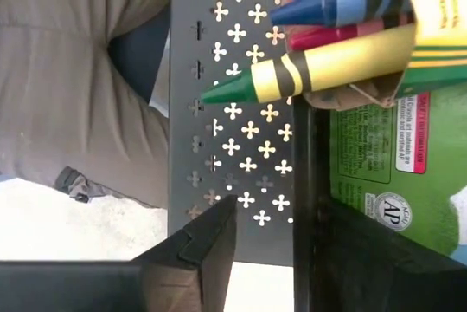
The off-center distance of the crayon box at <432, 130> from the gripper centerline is 37 millimeters right.
